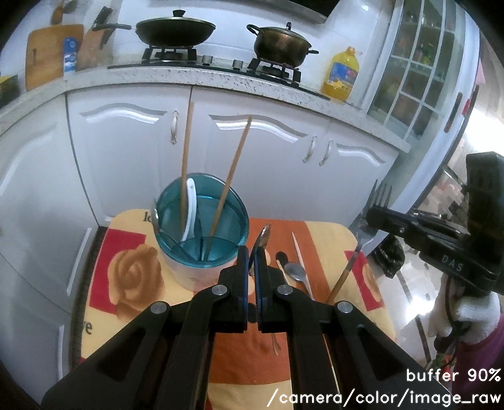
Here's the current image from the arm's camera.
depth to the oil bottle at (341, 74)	78 cm
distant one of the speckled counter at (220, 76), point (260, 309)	the speckled counter at (220, 76)
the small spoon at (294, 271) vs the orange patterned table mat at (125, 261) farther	the small spoon
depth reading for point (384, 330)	27 cm
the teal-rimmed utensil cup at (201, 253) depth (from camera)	25 cm
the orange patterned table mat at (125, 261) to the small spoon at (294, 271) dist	31 cm
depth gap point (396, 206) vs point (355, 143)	10 cm
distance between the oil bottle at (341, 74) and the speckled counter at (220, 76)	78 cm
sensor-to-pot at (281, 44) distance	54 cm
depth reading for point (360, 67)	83 cm
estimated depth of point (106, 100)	40 cm
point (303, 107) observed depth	52 cm
